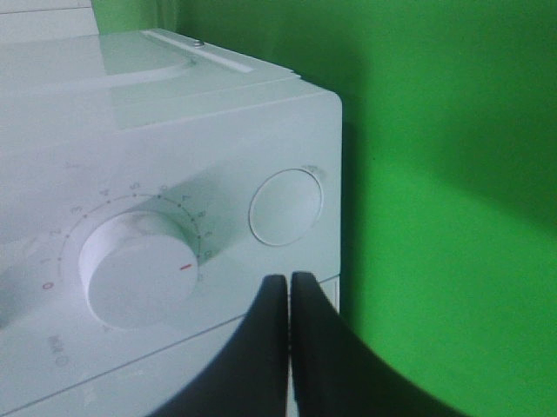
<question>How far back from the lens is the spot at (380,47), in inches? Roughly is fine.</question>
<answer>7 inches.</answer>
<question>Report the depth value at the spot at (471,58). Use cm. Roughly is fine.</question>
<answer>That's 14 centimeters.</answer>
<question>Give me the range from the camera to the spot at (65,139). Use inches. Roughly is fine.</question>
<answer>It's about 5 inches away.</answer>
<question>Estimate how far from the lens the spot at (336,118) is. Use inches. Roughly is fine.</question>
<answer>Roughly 7 inches from the viewpoint.</answer>
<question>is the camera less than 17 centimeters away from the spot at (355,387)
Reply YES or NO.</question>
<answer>YES.</answer>
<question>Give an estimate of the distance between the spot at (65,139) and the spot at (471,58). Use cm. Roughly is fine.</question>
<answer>~13 centimeters</answer>
